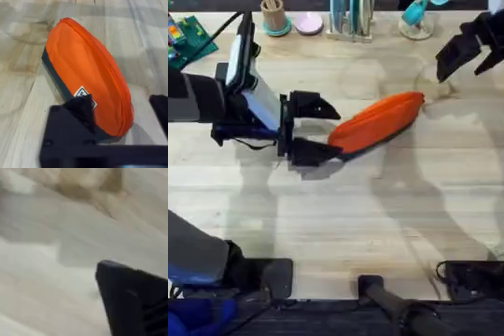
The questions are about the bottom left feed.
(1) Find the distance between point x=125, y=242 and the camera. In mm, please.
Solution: Around 305mm.
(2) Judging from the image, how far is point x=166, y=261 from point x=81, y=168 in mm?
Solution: Around 105mm.
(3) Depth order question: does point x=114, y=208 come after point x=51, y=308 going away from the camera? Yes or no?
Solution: No.
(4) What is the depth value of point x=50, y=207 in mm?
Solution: Around 294mm.
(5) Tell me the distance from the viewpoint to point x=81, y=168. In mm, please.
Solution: Around 279mm.
